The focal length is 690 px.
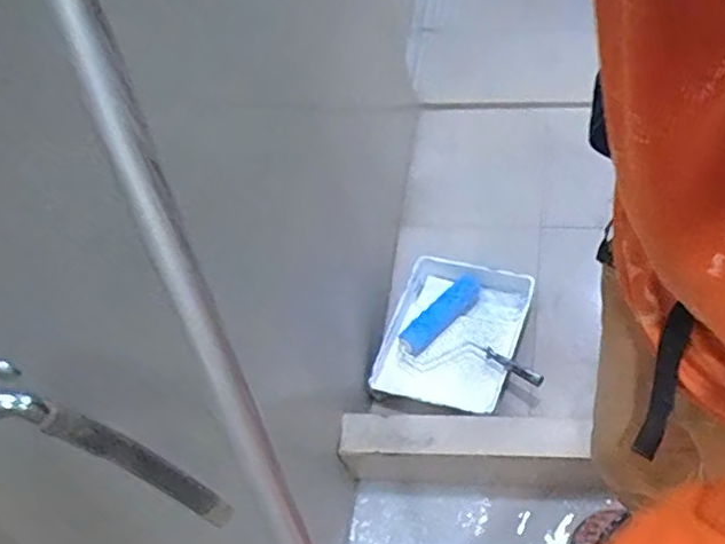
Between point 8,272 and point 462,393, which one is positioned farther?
point 462,393

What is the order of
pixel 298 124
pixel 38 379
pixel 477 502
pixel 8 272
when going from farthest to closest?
pixel 298 124
pixel 477 502
pixel 38 379
pixel 8 272

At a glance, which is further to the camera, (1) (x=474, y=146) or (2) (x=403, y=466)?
(1) (x=474, y=146)

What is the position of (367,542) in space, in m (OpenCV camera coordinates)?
(0.010, 0.527, 1.296)

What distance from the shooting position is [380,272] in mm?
1731

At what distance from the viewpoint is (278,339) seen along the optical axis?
1.39 m

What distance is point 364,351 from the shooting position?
5.292 feet

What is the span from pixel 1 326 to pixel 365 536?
3.028ft

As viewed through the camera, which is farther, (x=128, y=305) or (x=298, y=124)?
(x=298, y=124)

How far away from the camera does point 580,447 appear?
1.25 meters

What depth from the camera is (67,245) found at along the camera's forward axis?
56.1cm

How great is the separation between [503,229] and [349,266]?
0.37 m

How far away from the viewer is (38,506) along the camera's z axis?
0.65 meters

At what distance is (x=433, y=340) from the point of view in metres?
1.47

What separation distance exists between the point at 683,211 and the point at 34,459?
1.830ft

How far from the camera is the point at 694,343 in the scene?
456mm

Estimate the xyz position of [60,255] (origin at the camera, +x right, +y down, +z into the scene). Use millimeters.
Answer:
(-215, -6, 564)

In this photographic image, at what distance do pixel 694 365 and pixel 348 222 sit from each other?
1.23 metres

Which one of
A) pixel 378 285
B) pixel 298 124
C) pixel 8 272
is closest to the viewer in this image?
pixel 8 272

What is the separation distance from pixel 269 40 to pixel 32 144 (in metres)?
0.90

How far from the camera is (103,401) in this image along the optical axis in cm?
69.2

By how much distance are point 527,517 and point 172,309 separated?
34.29 inches

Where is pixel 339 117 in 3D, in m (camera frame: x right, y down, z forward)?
(-0.035, -0.331, 1.620)
